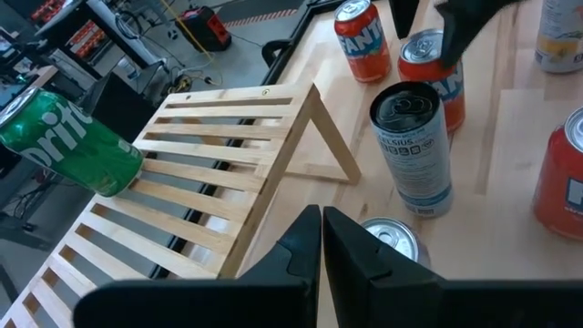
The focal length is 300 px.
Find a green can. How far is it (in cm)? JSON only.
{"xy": [49, 132], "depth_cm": 26.4}
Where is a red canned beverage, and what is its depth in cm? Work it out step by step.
Position in the image: (357, 23)
Edge pixels: (341, 46), (383, 34)
Apparent span = √((383 − 341)² + (46 − 34)²) = 44 px
Real span ≈ 6.3 cm
Depth = focal length × real span ÷ apparent span = 300 × 6.3 ÷ 44 = 43.0 cm
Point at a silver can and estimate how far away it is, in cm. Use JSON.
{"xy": [393, 232], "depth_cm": 21.9}
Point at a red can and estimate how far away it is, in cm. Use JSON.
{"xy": [557, 201], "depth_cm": 23.3}
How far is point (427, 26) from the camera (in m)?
0.508
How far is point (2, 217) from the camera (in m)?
2.237
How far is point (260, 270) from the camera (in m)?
0.061
